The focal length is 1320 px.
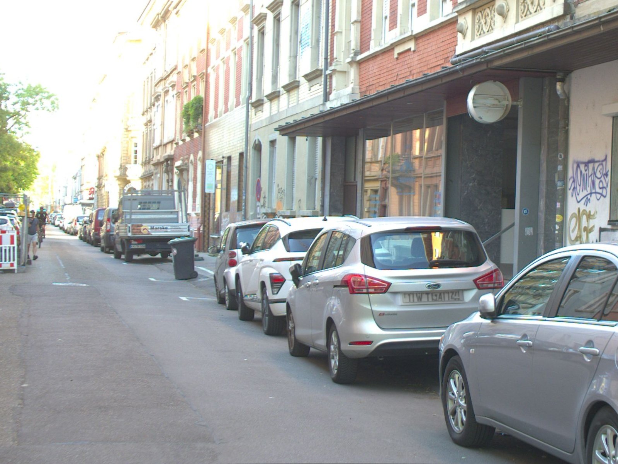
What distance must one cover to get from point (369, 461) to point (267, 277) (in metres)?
10.1

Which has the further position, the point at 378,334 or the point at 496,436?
the point at 378,334

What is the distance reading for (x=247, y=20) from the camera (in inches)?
1875

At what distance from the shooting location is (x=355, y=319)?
12.4 meters

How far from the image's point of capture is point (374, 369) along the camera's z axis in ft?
41.6

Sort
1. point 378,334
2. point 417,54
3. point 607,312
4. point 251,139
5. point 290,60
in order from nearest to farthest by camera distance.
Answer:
point 607,312 → point 378,334 → point 417,54 → point 290,60 → point 251,139

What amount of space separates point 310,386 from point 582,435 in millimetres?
5492

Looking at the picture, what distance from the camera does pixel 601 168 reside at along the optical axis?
54.1ft

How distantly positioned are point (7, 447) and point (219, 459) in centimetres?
149

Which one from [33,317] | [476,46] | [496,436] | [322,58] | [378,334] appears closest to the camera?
[496,436]

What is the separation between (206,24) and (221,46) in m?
5.78

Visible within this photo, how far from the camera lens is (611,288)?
7036 mm

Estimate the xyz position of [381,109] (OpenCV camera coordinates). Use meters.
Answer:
(1.26, -2.13, 23.17)

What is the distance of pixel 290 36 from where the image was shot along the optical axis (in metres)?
39.8

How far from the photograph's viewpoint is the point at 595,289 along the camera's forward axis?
757cm

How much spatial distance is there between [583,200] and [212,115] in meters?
40.7

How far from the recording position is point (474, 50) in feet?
69.7

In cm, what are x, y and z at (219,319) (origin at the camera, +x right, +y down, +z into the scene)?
(-137, 134, 2035)

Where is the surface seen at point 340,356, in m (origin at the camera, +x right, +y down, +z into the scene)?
(0.31, 1.21, 12.92)

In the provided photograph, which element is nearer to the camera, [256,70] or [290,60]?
[290,60]

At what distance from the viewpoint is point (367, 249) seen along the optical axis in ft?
41.1

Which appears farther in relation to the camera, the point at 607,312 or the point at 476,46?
the point at 476,46

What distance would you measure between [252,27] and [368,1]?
58.4 feet
